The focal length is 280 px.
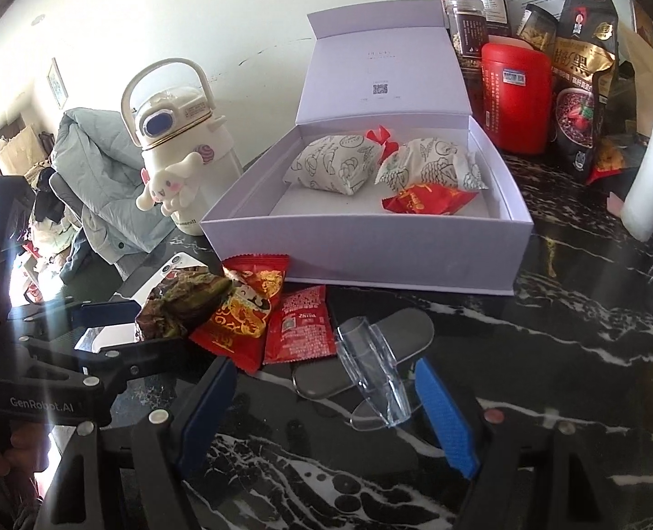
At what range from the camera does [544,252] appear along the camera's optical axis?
0.585 feet

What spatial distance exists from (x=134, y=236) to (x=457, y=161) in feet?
2.352

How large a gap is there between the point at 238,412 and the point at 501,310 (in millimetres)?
178

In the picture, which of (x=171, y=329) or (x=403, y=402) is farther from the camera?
(x=171, y=329)

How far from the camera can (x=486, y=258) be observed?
14.9 centimetres

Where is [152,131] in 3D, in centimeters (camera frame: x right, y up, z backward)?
(-15.4, 12.2, -19.5)

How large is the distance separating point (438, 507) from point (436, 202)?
0.194 meters

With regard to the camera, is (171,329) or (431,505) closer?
(431,505)

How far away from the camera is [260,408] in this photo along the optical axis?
0.477 feet

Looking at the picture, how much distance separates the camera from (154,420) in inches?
2.52

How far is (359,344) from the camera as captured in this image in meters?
0.137

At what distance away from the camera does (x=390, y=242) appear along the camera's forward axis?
0.162 m

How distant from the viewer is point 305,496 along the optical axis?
0.341 ft

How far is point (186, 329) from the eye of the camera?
168 mm

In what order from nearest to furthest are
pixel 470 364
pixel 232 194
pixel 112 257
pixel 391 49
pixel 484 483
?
pixel 484 483, pixel 470 364, pixel 232 194, pixel 391 49, pixel 112 257

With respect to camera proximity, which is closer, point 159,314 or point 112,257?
point 159,314

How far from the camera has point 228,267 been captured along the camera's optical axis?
200 mm

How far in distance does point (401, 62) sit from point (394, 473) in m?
0.447

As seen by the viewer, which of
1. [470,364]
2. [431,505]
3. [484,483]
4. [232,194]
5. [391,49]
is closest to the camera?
[484,483]

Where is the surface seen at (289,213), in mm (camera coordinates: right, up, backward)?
(-38, 53, -280)

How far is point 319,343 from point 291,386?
3.7 centimetres

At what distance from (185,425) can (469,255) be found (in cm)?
16.2

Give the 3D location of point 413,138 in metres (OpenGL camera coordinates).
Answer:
(0.108, 0.159, -0.313)
